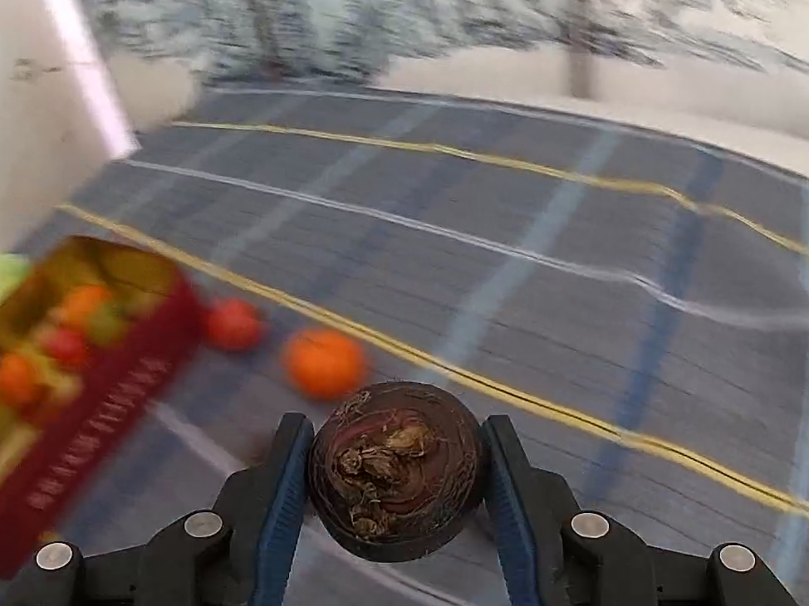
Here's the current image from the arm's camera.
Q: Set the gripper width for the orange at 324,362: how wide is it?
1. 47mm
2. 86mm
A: 1. 47mm
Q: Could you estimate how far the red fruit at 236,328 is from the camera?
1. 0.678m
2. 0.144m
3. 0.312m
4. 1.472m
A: 3. 0.312m
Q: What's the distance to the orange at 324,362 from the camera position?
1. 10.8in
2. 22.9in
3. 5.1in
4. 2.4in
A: 1. 10.8in
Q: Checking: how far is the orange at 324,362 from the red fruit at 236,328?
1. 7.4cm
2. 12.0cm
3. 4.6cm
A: 1. 7.4cm
